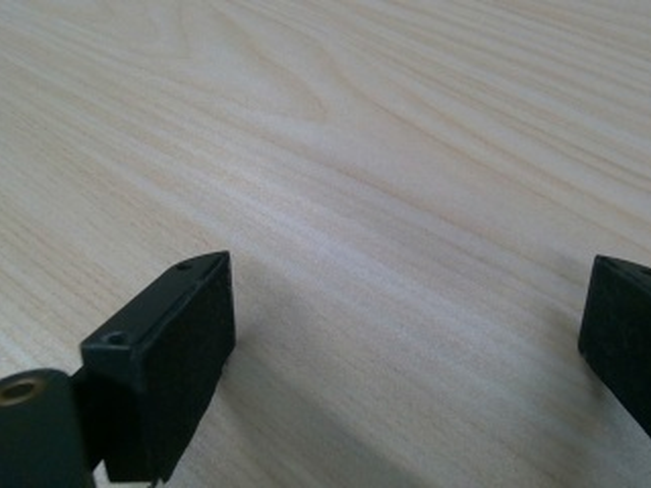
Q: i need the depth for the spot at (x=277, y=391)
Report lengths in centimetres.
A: 10.1 cm
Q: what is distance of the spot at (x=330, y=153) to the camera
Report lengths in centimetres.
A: 13.2 cm
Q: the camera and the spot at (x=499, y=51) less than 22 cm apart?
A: yes
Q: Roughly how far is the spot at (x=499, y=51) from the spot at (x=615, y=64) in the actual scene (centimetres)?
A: 3.9 cm
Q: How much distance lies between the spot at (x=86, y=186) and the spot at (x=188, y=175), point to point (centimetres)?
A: 2.9 cm
